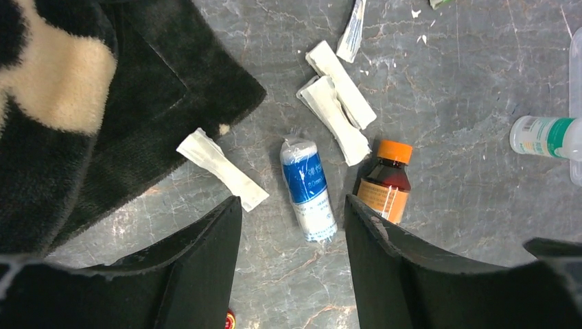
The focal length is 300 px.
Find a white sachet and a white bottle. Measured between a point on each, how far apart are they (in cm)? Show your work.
White sachet: at (199, 147), depth ≈ 22.1 cm
White bottle: at (542, 136), depth ≈ 31.9 cm
Offset in the image plane ≈ 34.0 cm
Depth offset = 31.9 − 22.1 = 9.8 cm
Total distance = √(offset in the image plane² + depth offset²) = √(34.0² + 9.8²) = 35.4 cm
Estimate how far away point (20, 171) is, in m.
0.104
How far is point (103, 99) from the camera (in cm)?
13.9
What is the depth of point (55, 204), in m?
0.121
